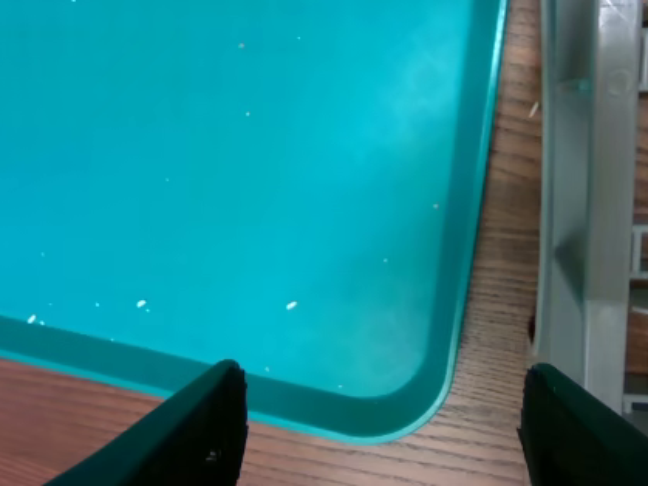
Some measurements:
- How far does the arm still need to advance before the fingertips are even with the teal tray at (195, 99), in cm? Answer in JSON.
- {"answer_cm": 16.1}
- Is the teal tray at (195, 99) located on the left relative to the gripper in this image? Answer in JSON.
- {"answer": true}
